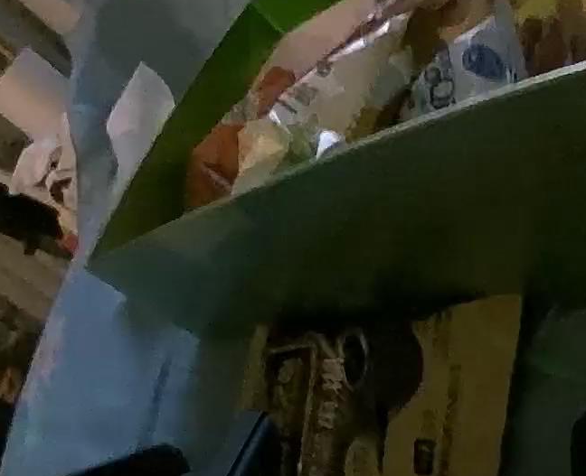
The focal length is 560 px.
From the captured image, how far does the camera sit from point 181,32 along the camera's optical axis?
626 millimetres

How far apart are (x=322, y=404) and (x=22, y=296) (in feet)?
7.59

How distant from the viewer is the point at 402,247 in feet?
0.45

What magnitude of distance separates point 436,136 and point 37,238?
1481 millimetres

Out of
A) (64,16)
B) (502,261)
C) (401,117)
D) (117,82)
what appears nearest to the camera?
(502,261)

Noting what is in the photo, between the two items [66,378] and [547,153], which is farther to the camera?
[66,378]

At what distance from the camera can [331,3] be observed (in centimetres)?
31.5

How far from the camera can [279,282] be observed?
18.1cm

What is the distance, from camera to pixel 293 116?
19.4 centimetres

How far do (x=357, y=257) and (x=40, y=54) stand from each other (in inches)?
55.23

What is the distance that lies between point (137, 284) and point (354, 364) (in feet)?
0.38

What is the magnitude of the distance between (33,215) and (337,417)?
1.42 meters

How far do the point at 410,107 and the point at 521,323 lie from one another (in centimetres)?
6.9

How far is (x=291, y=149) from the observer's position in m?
0.20

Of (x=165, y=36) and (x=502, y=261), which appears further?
(x=165, y=36)

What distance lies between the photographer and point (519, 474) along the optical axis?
114mm

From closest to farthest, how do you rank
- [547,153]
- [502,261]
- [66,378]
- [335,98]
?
[547,153] → [502,261] → [335,98] → [66,378]

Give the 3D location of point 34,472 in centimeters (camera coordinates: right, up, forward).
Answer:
(-20.8, -17.0, 36.9)

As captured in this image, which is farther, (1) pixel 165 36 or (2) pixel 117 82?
(2) pixel 117 82

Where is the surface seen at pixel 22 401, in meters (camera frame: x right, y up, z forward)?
(-0.273, -0.149, 0.484)

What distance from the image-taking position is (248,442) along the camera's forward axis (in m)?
0.10

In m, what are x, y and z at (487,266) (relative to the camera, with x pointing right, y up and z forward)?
(0.048, -0.007, 0.131)

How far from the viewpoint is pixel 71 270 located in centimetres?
57.5
